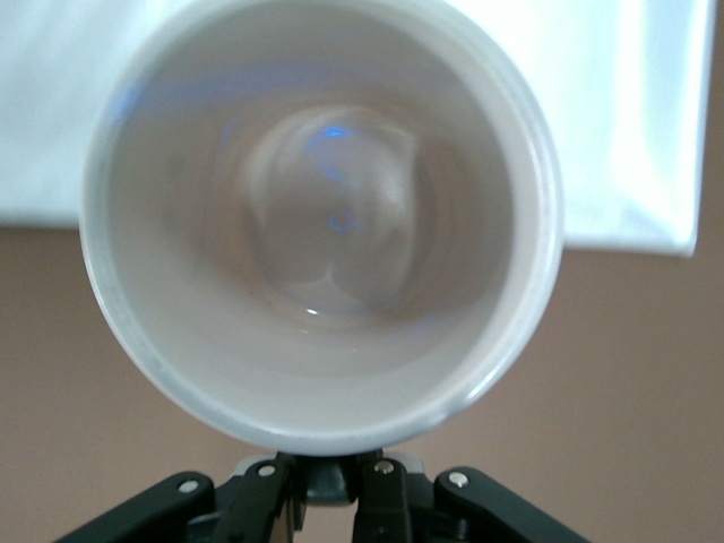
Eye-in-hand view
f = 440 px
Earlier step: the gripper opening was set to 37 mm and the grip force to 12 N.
<question>distance camera the mug at (322, 215)</question>
<answer>Around 17 centimeters</answer>
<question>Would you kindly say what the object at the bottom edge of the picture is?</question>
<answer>A black robotic gripper</answer>
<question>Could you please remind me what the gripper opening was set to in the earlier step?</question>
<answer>The gripper opening was set to 37 mm.</answer>
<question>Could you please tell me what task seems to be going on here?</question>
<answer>A gripper seems to be holding or picking up a cup.</answer>
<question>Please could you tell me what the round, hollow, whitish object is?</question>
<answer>A cup or mug</answer>
